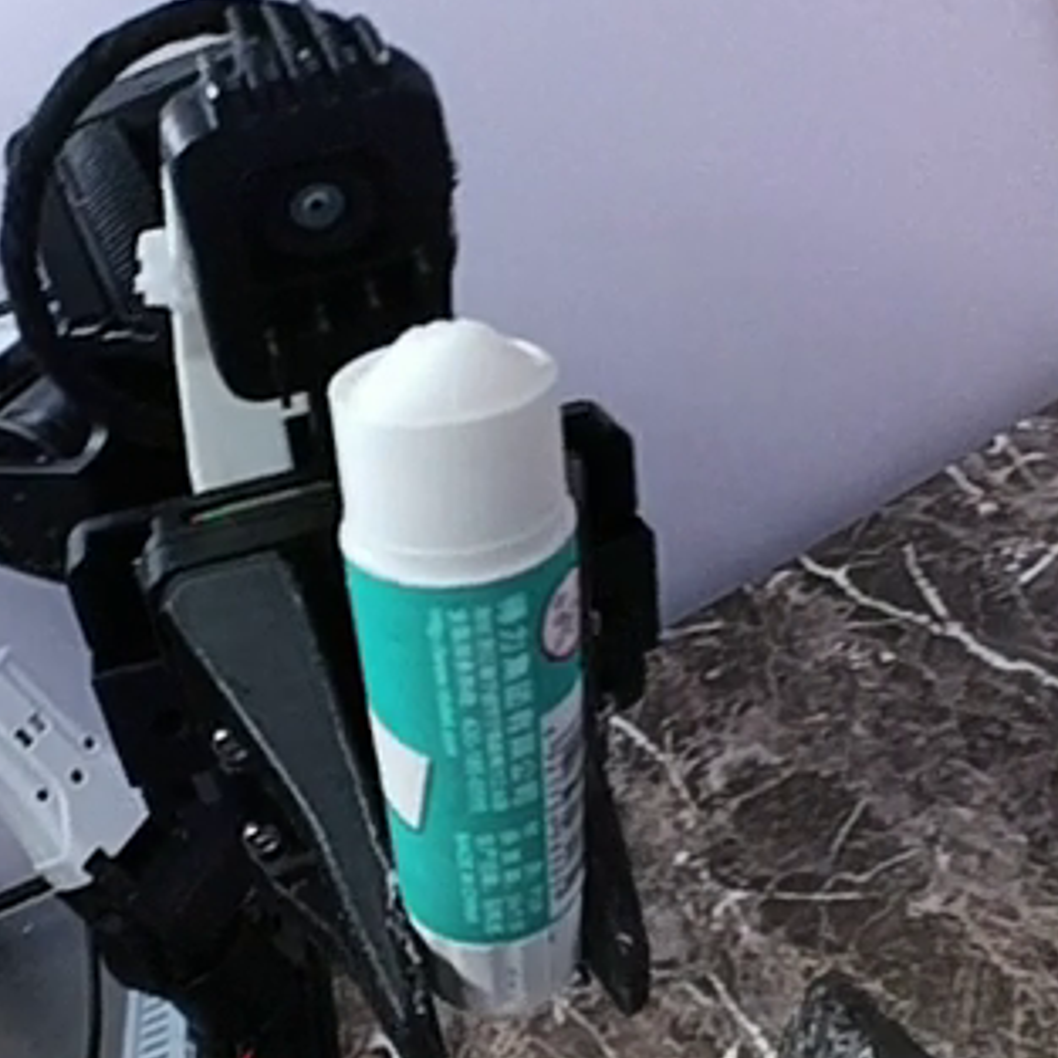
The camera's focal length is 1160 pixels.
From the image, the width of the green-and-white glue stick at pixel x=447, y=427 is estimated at 2.2cm.
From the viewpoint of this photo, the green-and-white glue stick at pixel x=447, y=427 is 10.0cm away.
